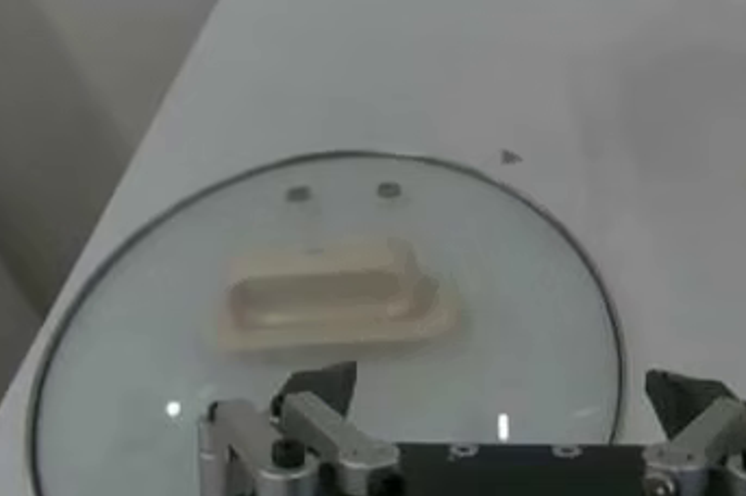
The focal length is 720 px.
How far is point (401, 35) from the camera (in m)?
0.561
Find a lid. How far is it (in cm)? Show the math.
Pixel: (366, 257)
Edges: (31, 473), (574, 243)
Span in the image = √((574 − 31)² + (473 − 243)²) = 590 px
Actual span ≈ 28.6 cm
Distance = focal length × actual span / span in the image = 720 × 28.6 / 590 = 34.9 cm
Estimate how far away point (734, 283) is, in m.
0.390
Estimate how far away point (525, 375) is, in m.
0.346
